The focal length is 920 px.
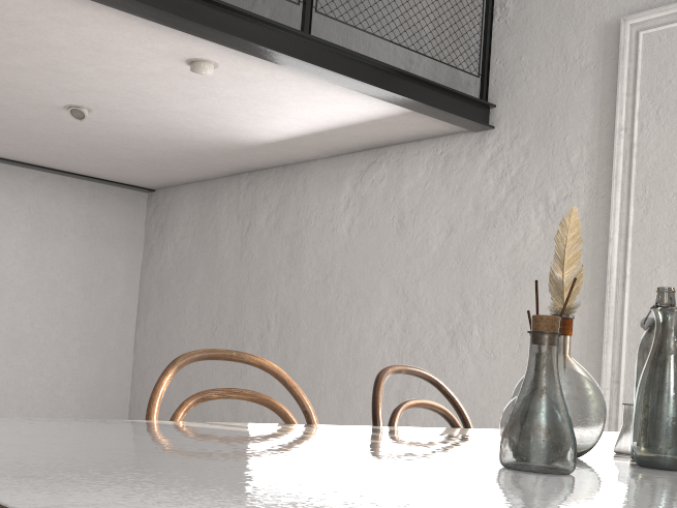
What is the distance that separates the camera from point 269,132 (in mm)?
6304

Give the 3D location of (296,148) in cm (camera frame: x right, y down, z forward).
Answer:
(-31, -76, 670)

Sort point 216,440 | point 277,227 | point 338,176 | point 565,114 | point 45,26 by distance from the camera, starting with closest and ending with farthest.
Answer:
point 216,440, point 45,26, point 565,114, point 338,176, point 277,227

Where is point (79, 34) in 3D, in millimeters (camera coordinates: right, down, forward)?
(-1303, -1099, 4596)

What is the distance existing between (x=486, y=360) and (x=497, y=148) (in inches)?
51.4

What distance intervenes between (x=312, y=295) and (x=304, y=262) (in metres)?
0.28

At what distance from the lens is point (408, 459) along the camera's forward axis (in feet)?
4.12

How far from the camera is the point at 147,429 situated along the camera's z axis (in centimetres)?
139

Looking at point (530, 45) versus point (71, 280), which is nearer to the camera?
point (530, 45)

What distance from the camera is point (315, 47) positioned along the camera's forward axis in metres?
4.88

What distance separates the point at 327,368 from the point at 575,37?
278 cm

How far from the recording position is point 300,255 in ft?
23.0

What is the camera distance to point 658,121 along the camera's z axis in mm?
4998

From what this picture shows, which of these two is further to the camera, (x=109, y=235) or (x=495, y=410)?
(x=109, y=235)

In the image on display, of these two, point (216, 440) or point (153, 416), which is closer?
point (216, 440)

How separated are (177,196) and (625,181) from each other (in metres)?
4.54

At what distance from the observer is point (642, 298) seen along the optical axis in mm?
4912

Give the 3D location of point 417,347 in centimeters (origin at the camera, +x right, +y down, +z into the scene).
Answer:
(51, 61, 601)

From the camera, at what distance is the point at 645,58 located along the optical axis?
5.11 m

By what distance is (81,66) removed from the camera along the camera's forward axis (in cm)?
511

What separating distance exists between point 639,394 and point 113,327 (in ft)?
24.7

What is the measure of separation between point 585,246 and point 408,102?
1.28m

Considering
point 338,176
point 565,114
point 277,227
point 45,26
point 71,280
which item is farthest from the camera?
point 71,280
